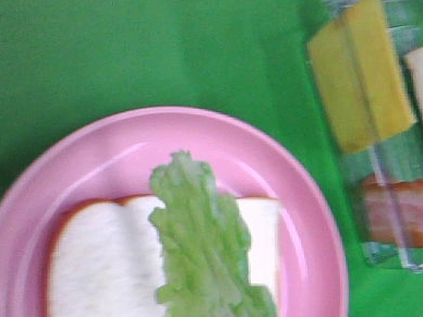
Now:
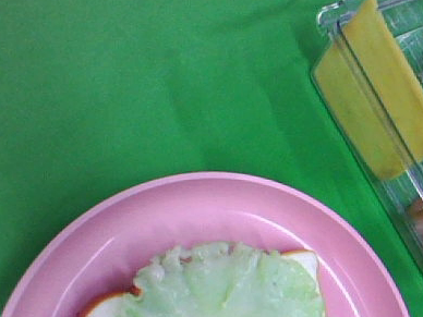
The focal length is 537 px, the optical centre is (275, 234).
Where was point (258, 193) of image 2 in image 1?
[243, 140]
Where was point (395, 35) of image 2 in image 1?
[386, 27]
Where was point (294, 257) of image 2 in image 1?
[261, 202]
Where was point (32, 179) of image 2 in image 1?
[44, 83]
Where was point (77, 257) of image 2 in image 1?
[79, 162]
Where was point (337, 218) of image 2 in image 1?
[305, 176]
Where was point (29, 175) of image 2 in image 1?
[42, 80]
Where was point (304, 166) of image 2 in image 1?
[283, 125]
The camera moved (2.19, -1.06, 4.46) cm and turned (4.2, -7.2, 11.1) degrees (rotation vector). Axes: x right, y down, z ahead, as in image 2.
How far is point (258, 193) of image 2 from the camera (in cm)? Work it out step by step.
In image 1: (243, 140)
Lens distortion: small
Corrected for the turn = (243, 140) rotated by (-4.2, 7.2, -11.1) degrees = (297, 181)
Shift in x = 297 − 258 = 39 px
Pixels from centre = 297 − 275 = 22 px
Depth = (focal length × move right − pixels from centre × move ahead) ÷ shift = (537 × 2.19 − 22 × 4.46) ÷ 39 = (1176.03 − 98.12) ÷ 39 = 1077.91 ÷ 39 = 27.6 cm
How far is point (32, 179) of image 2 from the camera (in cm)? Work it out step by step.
In image 1: (44, 83)
Lens distortion: small
Corrected for the turn = (44, 83) rotated by (-4.2, 7.2, -11.1) degrees = (103, 168)
Shift in x = 103 − 32 = 71 px
Pixels from centre = 103 − 275 = -172 px
Depth = (focal length × move right − pixels from centre × move ahead) ÷ shift = (537 × 2.19 − (-172) × 4.46) ÷ 71 = (1176.03 − (-767.12)) ÷ 71 = 1943.15 ÷ 71 = 27.4 cm
